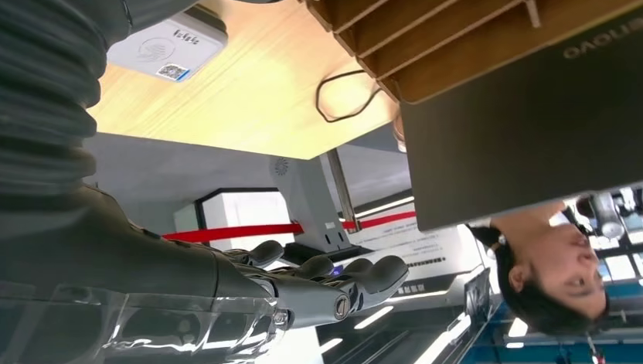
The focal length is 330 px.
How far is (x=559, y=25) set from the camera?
0.21 meters

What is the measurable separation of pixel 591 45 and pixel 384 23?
18.2 cm

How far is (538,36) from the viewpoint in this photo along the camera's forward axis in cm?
21.7

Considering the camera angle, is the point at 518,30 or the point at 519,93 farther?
the point at 519,93

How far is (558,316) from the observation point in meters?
0.64

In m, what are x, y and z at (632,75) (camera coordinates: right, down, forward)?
(0.229, -0.079, 0.245)

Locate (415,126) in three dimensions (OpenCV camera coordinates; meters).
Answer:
(0.097, -0.057, 0.344)

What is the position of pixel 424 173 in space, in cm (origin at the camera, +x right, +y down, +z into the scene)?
(9.9, -0.8, 32.0)

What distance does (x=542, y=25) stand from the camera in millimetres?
216

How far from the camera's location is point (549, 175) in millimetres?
254

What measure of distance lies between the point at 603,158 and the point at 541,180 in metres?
0.04

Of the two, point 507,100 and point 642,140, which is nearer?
point 642,140

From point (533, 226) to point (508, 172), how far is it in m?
0.53

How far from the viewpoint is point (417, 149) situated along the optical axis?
33.4 cm

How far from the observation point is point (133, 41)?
287 mm

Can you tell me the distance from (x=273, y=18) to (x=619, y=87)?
0.31 m

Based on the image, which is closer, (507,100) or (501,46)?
(501,46)

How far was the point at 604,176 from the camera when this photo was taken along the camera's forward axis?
232 millimetres

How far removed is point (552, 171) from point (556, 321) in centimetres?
55.3

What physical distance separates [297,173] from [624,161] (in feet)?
4.75

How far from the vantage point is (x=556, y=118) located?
26.5 cm
